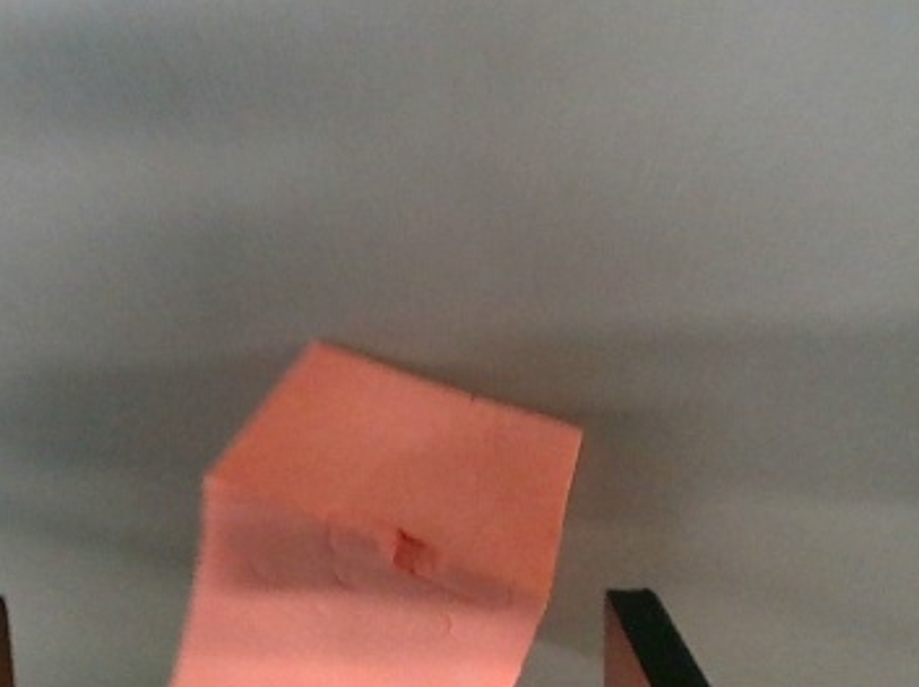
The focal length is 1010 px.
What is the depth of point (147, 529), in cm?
26.1
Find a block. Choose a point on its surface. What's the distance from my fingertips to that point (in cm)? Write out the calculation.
Where the fingertips would meet: at (310, 610), depth ≈ 16.4 cm
Block: at (384, 511), depth ≈ 18.0 cm
Ahead = object depth - fingertip depth = 18.0 - 16.4 = 1.6 cm
Right of the fingertips ≈ 1.2 cm
Down from the fingertips ≈ -1.2 cm
Total distance = √(ahead² + right² + down²) = √(1.6² + 1.2² + (-1.2)²) = 2.3 cm
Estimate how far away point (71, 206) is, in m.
0.237
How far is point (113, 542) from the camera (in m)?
0.267
